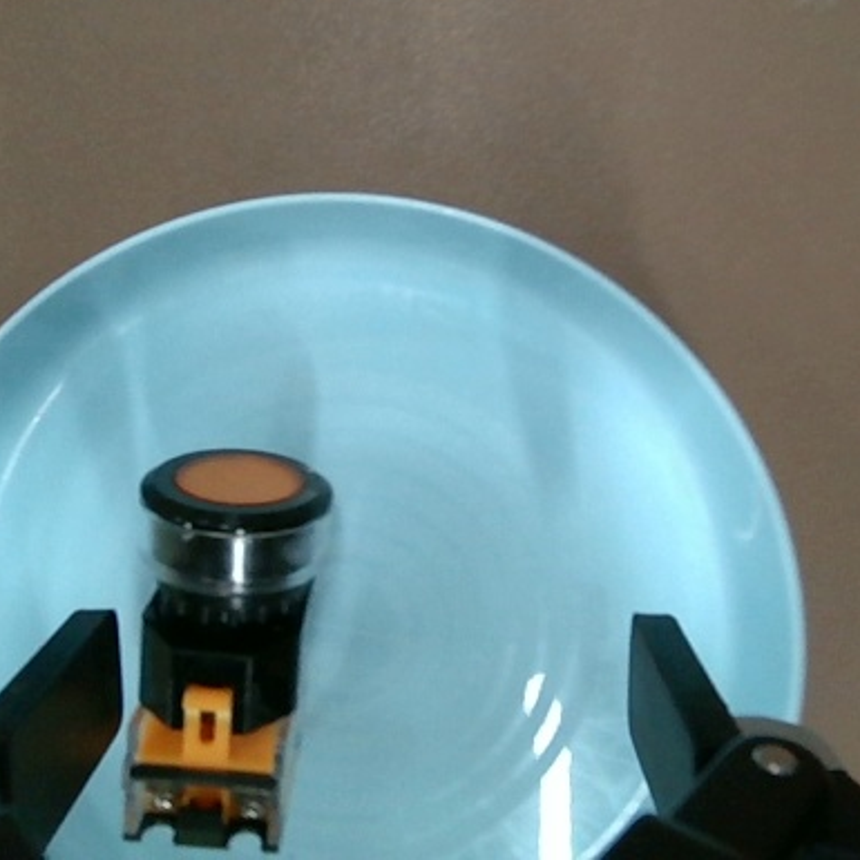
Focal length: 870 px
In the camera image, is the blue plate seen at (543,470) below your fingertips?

no

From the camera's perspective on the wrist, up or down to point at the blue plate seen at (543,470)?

up

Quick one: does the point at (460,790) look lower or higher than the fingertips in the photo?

lower

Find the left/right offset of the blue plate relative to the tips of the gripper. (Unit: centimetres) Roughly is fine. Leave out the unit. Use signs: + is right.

3

